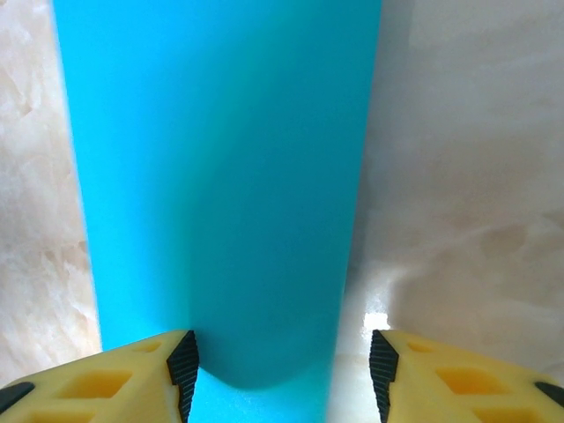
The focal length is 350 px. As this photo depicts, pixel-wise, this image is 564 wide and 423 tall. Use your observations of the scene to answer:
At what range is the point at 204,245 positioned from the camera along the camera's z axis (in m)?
0.09

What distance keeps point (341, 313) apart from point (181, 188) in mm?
61

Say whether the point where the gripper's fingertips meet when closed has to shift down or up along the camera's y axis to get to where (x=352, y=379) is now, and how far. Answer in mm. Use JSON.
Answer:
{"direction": "down", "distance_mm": 18}

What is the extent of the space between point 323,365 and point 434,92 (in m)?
0.08

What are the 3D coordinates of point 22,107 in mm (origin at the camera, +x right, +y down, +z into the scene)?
(-122, -50, 161)

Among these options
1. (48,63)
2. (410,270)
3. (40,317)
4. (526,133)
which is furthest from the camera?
(40,317)

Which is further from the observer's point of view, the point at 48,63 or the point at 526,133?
the point at 48,63

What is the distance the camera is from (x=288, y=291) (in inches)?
3.75

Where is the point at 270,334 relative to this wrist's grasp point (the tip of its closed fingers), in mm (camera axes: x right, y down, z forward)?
(-4, -1, 5)

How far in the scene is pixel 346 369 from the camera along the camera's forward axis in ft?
0.37

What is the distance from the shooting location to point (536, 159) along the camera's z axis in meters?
0.07

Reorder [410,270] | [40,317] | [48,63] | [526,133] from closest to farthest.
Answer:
[526,133], [410,270], [48,63], [40,317]

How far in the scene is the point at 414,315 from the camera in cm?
9.6

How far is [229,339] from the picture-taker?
9.9 centimetres

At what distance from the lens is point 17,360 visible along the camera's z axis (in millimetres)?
251

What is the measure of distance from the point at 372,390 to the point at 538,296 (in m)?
0.06

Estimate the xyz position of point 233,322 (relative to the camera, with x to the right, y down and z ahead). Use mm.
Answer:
(-14, 30, 97)

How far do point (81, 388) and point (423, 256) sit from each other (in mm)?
83

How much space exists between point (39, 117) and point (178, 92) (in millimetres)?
114

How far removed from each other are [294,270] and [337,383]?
0.05 metres

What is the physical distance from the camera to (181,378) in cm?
8.3

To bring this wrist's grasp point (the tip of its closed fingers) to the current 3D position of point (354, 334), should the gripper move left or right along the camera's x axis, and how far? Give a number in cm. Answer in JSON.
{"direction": "right", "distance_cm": 2.2}

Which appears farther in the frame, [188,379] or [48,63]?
[48,63]

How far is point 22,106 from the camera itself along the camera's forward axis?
0.527 feet

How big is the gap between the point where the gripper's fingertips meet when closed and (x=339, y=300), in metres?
0.02

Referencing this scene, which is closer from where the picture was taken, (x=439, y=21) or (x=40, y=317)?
(x=439, y=21)

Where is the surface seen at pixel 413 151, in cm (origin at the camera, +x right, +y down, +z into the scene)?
(3.2, -1.6, 8.5)
